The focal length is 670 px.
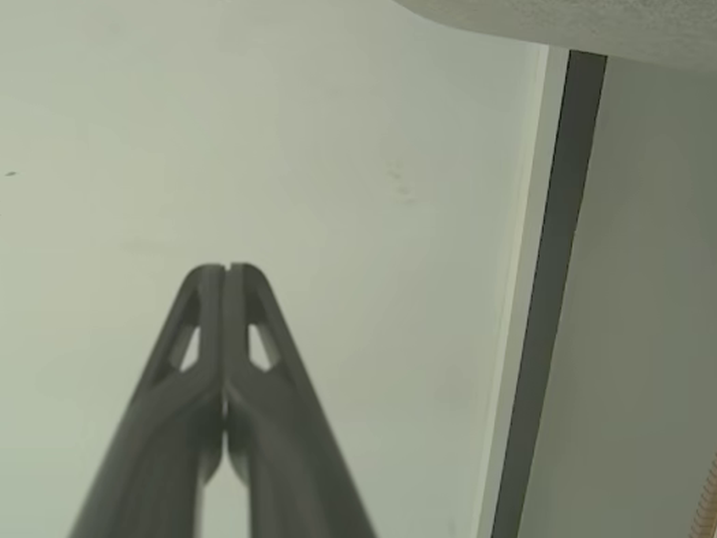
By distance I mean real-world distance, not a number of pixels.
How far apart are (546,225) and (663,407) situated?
22.8 centimetres

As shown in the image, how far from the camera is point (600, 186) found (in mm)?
795

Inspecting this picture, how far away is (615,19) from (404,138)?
0.481 metres

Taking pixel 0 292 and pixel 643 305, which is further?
pixel 643 305

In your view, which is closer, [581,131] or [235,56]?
[235,56]

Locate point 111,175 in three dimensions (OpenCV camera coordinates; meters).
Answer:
(-0.241, -0.092, 0.626)

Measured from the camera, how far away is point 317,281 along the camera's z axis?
2.484 feet

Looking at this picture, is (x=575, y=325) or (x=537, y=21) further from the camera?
(x=575, y=325)

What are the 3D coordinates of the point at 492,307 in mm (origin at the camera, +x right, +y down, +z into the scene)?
(159, 47, 857)

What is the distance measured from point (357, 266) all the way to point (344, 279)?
20mm

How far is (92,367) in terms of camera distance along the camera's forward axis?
0.703m

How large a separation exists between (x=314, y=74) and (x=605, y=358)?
467mm

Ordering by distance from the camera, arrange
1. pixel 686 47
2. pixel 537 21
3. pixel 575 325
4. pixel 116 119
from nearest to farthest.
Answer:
1. pixel 686 47
2. pixel 537 21
3. pixel 116 119
4. pixel 575 325

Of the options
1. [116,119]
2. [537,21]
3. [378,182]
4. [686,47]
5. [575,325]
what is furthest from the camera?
[575,325]

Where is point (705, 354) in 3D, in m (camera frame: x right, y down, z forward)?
(0.321, 0.080, 0.682)

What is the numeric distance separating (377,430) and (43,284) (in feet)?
1.512

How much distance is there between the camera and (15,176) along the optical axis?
0.592 meters

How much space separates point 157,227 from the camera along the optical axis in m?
0.664

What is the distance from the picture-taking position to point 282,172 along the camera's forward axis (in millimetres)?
688

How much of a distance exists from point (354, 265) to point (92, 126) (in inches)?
12.67

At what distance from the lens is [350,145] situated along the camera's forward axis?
2.307ft

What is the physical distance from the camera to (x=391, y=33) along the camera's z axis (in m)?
0.668

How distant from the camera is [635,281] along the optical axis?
0.761 metres
